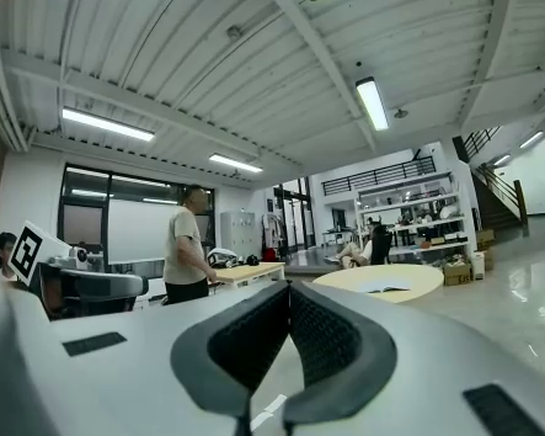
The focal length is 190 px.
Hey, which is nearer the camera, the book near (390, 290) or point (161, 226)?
The book near (390, 290)
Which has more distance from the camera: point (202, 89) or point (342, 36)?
Point (202, 89)
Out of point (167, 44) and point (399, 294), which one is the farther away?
Point (167, 44)
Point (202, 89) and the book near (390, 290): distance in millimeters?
2574 mm
